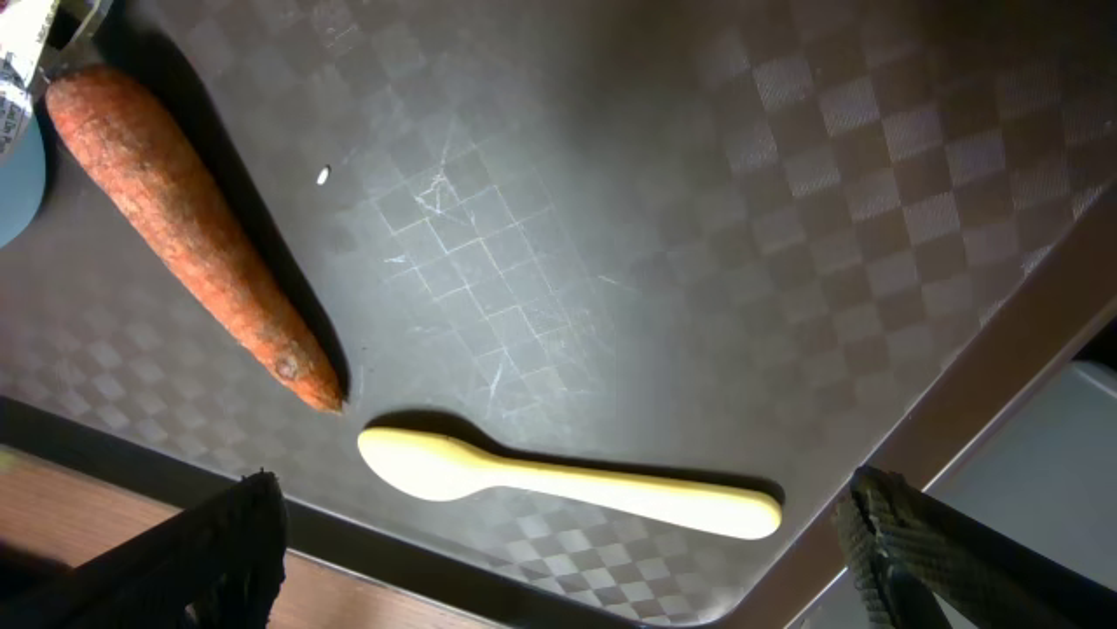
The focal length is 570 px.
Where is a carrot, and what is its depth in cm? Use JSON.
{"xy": [130, 147], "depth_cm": 15.1}
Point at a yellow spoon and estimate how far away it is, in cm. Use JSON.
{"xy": [428, 463], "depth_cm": 21.5}
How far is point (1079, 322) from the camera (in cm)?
14.5
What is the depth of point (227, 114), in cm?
16.7
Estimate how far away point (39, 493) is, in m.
0.279
